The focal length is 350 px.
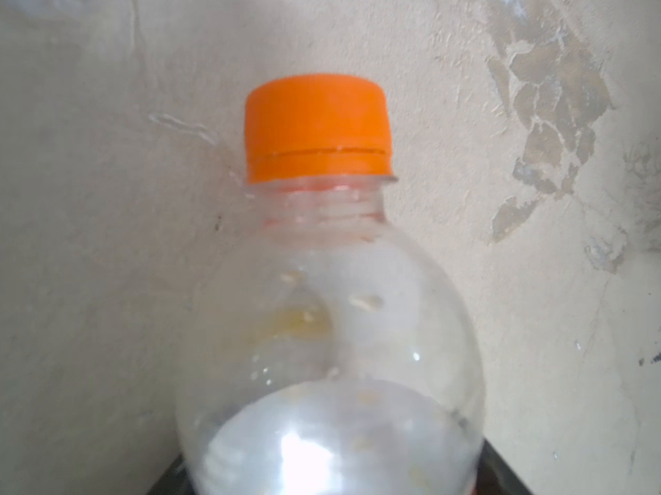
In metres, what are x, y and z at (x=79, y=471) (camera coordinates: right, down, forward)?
(-0.059, 0.049, 0.086)

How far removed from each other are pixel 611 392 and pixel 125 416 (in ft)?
0.806

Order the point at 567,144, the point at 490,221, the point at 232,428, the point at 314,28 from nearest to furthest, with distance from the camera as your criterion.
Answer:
the point at 232,428 < the point at 314,28 < the point at 490,221 < the point at 567,144

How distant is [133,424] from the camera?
0.090 m

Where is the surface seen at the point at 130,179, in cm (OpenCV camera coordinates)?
(-4.8, -1.6, 8.6)

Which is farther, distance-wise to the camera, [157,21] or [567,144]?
[567,144]

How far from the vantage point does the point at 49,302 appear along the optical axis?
0.080 metres

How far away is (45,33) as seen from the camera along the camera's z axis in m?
0.076

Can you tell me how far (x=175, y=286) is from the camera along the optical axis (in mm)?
92

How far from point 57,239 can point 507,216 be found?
156mm

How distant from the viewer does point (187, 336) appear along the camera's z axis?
0.310 ft

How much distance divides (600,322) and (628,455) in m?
0.092

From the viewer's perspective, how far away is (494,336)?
0.152 meters

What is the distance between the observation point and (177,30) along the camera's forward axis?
0.087 m

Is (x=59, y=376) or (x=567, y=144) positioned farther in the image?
(x=567, y=144)

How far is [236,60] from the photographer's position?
0.310 ft

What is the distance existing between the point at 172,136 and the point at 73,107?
0.021m

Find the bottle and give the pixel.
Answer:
[326, 362]
